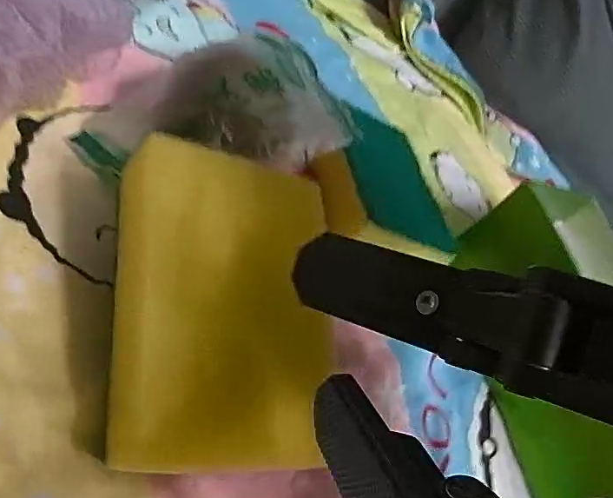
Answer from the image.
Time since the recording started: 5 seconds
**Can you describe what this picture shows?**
A black gripper is near a large yellow block on a colorful patterned cloth, with a clear plastic packet and some green objects close by.

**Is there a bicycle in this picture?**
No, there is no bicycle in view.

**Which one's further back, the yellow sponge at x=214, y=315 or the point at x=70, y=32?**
The point at x=70, y=32

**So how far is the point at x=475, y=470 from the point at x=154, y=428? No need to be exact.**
175 millimetres

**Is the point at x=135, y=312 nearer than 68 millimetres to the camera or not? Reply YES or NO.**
NO

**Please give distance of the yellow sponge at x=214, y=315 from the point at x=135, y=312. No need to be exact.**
21 millimetres

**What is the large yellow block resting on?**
The large yellow block is resting on a colorful patterned cloth.

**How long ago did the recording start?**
The recording started 5 seconds ago.

